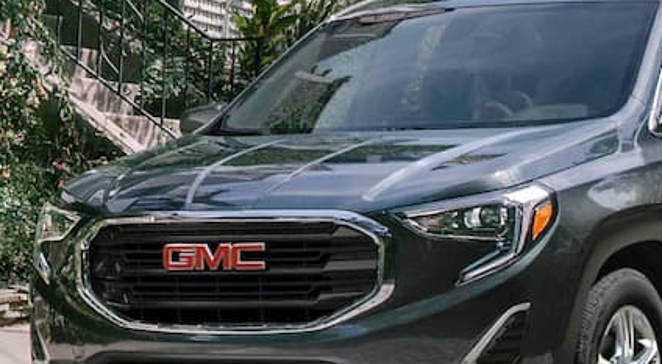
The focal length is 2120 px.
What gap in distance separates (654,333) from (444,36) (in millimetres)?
1587

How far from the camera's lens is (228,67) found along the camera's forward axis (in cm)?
1806

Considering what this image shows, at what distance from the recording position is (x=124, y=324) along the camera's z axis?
717cm

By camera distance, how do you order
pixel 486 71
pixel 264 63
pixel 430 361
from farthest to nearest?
1. pixel 264 63
2. pixel 486 71
3. pixel 430 361

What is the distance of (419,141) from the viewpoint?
24.5 feet

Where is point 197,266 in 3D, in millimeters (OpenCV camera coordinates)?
(-442, 279, 7011)

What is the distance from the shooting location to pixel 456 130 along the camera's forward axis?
7673 millimetres

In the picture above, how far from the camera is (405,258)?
22.3 ft

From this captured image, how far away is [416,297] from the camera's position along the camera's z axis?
680 centimetres

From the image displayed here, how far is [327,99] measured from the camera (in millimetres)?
8326

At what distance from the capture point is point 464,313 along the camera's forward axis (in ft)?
22.3

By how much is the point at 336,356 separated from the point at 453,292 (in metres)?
0.43

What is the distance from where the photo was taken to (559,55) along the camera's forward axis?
806cm

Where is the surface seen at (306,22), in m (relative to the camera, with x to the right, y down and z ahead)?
(-0.20, -1.34, 17.92)

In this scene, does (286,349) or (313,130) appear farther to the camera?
(313,130)

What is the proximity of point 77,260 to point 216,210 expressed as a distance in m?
0.62

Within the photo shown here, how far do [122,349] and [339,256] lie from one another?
0.85m

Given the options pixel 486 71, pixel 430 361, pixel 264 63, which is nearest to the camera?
pixel 430 361

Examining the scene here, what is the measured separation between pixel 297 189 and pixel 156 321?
66 centimetres

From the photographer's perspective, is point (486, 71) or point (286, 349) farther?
point (486, 71)

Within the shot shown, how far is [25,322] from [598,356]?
4938 mm

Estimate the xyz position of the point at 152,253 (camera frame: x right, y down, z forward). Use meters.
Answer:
(-0.60, 0.24, 7.14)
